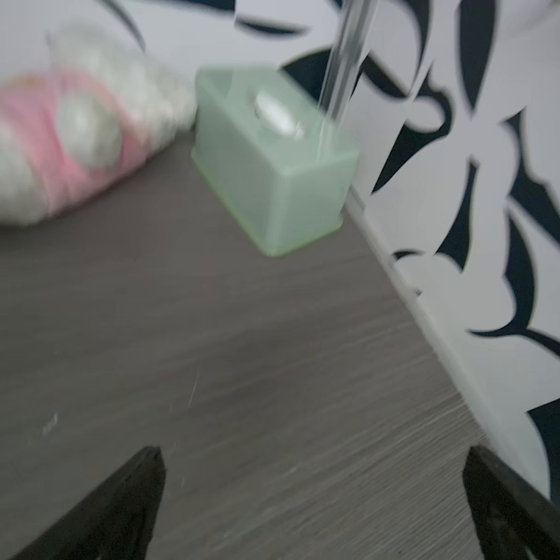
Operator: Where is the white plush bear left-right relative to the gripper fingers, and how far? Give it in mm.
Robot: Left: 214 mm
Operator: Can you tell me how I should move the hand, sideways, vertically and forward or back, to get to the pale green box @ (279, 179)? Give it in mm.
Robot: Left: 42 mm; up: 37 mm; forward: 241 mm
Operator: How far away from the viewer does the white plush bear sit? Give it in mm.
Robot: Approximately 231 mm
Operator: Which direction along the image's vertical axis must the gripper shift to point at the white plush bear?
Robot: Up
